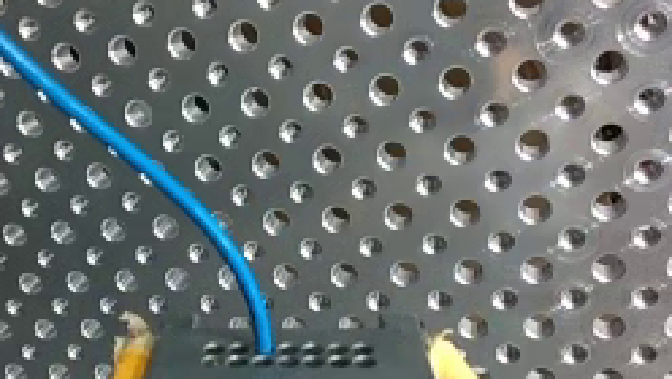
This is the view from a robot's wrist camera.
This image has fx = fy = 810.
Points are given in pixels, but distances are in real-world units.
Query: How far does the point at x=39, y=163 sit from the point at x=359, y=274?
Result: 4.6 inches
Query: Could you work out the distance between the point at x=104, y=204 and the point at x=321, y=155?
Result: 3.1 inches
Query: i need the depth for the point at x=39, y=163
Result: 10.9 inches
